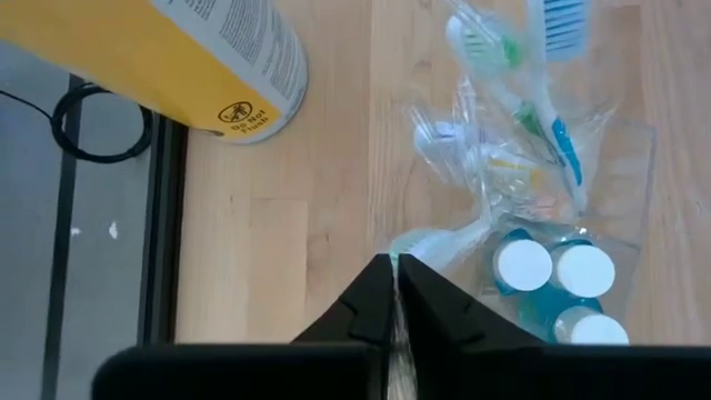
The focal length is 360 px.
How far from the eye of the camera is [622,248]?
234 millimetres

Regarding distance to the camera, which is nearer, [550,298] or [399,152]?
[550,298]

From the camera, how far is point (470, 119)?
259 mm

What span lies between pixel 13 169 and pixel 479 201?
178.6 centimetres

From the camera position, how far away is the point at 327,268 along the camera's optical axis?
273 millimetres

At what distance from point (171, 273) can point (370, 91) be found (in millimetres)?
216

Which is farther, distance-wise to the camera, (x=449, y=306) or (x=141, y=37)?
(x=141, y=37)

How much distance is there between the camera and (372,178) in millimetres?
271

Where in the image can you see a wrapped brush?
[428,245]

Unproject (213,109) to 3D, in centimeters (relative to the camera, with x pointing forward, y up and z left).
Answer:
(22.0, 5.8, 8.9)

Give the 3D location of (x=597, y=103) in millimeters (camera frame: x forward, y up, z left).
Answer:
(244, 68, -164)

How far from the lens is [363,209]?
0.271 m

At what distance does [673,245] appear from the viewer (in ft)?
0.750

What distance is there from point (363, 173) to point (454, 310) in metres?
0.208

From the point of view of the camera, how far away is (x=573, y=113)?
9.71 inches

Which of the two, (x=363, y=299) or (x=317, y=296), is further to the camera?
(x=317, y=296)

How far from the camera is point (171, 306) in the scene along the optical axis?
290 mm

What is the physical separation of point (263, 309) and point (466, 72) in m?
0.236
